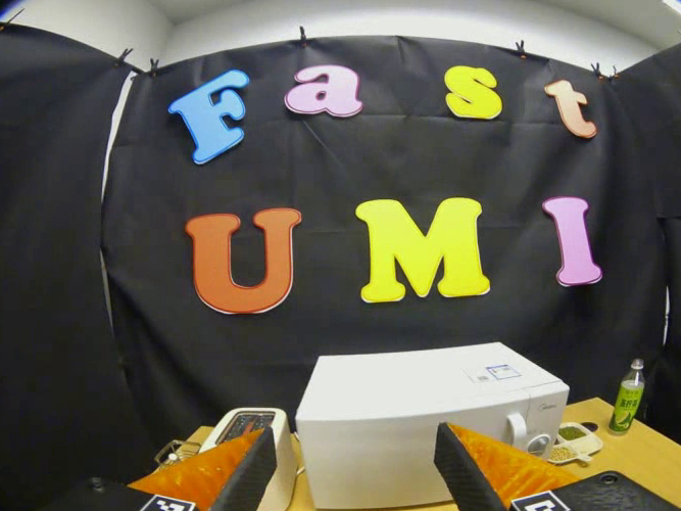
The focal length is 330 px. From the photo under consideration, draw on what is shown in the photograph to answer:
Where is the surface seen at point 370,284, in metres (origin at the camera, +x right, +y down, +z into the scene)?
(0.074, 0.082, 0.806)

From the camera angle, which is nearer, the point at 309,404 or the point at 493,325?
the point at 309,404

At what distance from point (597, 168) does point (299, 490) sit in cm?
121.2

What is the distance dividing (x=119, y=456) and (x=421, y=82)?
1.488 m

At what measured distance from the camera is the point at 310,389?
1.461 ft

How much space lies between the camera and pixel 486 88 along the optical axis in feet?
2.752

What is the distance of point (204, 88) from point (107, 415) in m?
1.085

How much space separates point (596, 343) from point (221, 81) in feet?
4.737

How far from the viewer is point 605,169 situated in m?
0.723

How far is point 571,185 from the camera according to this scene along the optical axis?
77.8cm

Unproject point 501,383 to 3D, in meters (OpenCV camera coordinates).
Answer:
(0.234, 0.206, 0.395)

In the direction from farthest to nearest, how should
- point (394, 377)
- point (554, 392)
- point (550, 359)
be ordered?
1. point (550, 359)
2. point (394, 377)
3. point (554, 392)

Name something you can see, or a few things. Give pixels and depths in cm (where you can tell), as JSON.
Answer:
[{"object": "green bottle", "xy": [628, 398]}, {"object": "white microwave oven", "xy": [414, 424], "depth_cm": 35.3}, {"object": "white toaster", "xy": [283, 474]}]

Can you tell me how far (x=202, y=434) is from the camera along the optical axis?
63.9cm

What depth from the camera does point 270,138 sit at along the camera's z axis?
0.830 meters

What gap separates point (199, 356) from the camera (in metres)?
0.748

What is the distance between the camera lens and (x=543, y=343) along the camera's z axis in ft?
2.464

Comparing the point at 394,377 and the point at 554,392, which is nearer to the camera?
the point at 554,392
